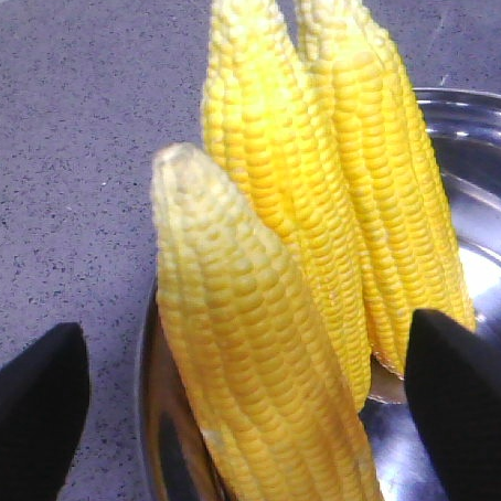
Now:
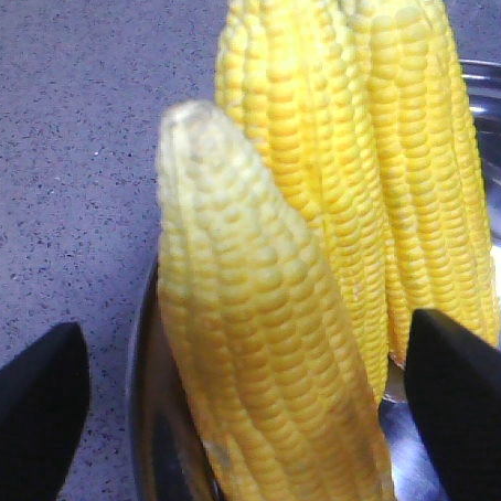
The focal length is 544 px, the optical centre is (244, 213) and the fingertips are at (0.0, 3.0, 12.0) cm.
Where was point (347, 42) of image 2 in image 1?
[307, 86]
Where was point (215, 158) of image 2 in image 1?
[197, 188]
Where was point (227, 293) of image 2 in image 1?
[212, 298]
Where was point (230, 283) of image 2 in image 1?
[213, 289]
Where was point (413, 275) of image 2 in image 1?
[387, 281]
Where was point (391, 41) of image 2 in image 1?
[350, 80]
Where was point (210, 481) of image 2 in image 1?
[210, 469]
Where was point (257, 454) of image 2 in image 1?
[246, 436]
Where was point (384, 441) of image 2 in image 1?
[361, 428]
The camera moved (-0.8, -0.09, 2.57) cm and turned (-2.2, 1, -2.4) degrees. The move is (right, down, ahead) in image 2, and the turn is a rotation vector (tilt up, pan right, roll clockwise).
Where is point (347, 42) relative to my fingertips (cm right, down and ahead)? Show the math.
Match in image 1: (307, 86)
Lens distortion: small
Corrected for the turn = (307, 86) rotated by (2.2, -1, 2.4) degrees = (304, 67)
Parallax in x = 304 - 347 = -43 px
Pixels from centre = 304 - 244 = 60 px
Depth = (focal length * move right - pixels from centre * move ahead) / parallax = (544 * (-0.8) - 60 * 2.57) / (-43) = (-435.2 - 154.2) / (-43) = -589.4 / (-43) = 13.7 cm
Right of the camera = (x - centre x) * depth / focal length = (347 - 244) * 13.7 / 544 = 2.6 cm
Down from the camera = (y - centre y) * depth / focal length = (42 - 213) * 13.7 / 544 = -4.3 cm
From the fingertips = (right, down, depth) - fingertips = (2.6, -4.3, 13.7) - (0.0, 3.0, 12.0) = (2.6, -7.3, 1.7) cm
Between the fingers? no
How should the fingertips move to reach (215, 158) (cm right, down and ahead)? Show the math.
Match in image 1: (197, 188)
Lens distortion: small
Corrected for the turn = (197, 188) rotated by (2.2, -1, 2.4) degrees = (189, 165)
Parallax in x = 189 - 215 = -26 px
Pixels from centre = 189 - 244 = -55 px
Depth = (focal length * move right - pixels from centre * move ahead) / parallax = (544 * (-0.8) - (-55) * 2.57) / (-26) = (-435.2 - (-141.35)) / (-26) = -293.85 / (-26) = 11.3 cm
Right of the camera = (x - centre x) * depth / focal length = (215 - 244) * 11.3 / 544 = -0.6 cm
Down from the camera = (y - centre y) * depth / focal length = (158 - 213) * 11.3 / 544 = -1.1 cm
From the fingertips = (right, down, depth) - fingertips = (-0.6, -1.1, 11.3) - (0.0, 3.0, 12.0) = (-0.6, -4.1, -0.7) cm
Between the fingers? no
